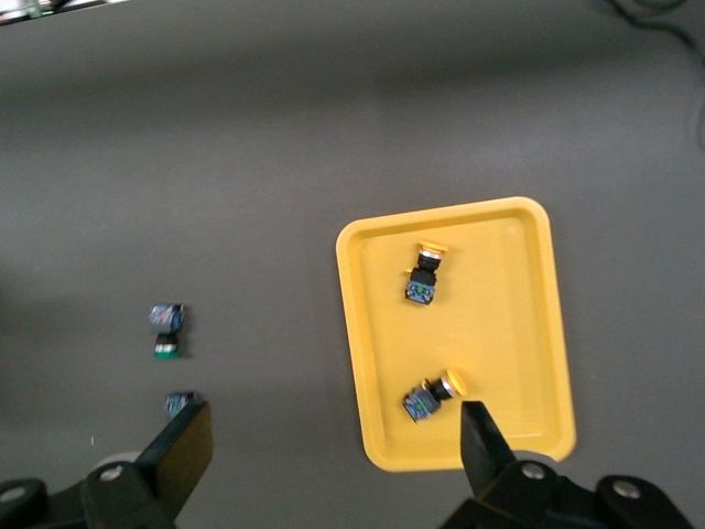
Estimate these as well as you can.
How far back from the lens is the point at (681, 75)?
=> 19.4 in.
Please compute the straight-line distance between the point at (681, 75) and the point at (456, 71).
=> My estimate is 10.1 in.
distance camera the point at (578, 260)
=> Its depth is about 20.6 in.
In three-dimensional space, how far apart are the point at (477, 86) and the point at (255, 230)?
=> About 13.7 in, straight-line.
